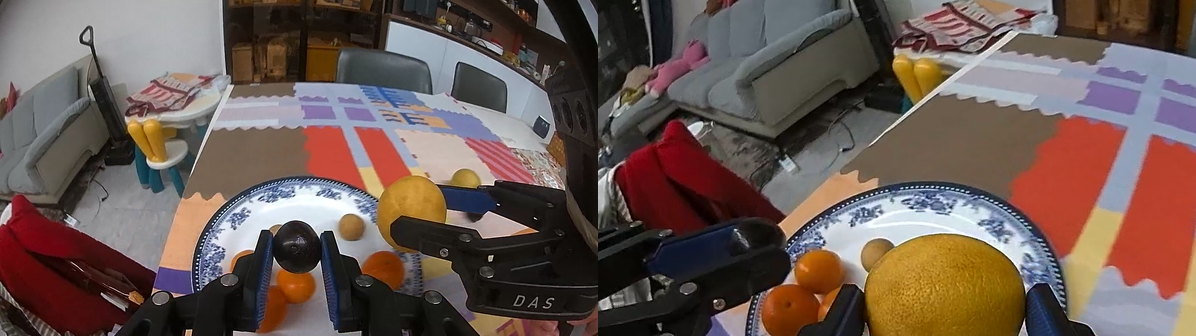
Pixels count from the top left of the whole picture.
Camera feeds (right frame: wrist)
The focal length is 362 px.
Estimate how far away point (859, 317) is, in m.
0.107
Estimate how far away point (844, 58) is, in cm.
184.9
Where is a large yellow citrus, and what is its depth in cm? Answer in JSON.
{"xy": [946, 318], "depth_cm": 10.1}
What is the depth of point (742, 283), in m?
0.120
